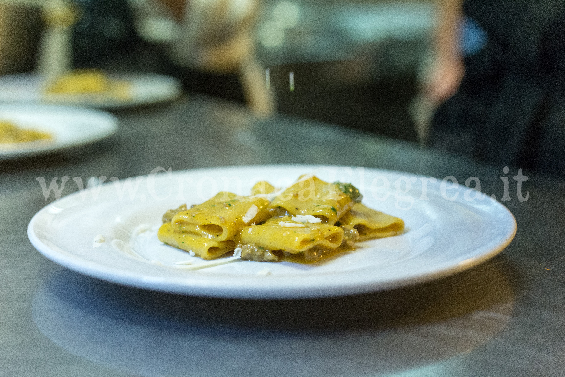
**Question:** Depth to the paccheri pasta seen at [278, 223], please.
1. 24.8 cm
2. 49.5 cm
3. 12.4 cm
**Answer:** 2

**Question:** How far from the camera would you say the crumbled meat piece seen at [256, 253] is?
1. 148.7 cm
2. 47.7 cm
3. 27.0 cm
4. 84.3 cm
**Answer:** 2

**Question:** Is the point at [121, 199] nearer the camera than the point at [261, 249], or is it the reverse?
1. the point at [121, 199]
2. the point at [261, 249]
**Answer:** 2

**Question:** Let me know the depth of the point at [135, 211].
1. 29.8 cm
2. 56.2 cm
3. 15.8 cm
4. 106.1 cm
**Answer:** 2

**Question:** Please compute the straight-line distance between the crumbled meat piece seen at [256, 253] and the paccheri pasta seen at [278, 223].
1. 4.4 cm
2. 2.8 cm
**Answer:** 2

**Question:** Measure the straight-line distance from the point at [121, 199] to the point at [135, 211].
1. 2.0 cm
2. 0.9 cm
3. 4.5 cm
4. 0.4 cm
**Answer:** 1

**Question:** What is the depth value of the point at [136, 305]?
1. 44.2 cm
2. 31.0 cm
3. 62.9 cm
**Answer:** 1

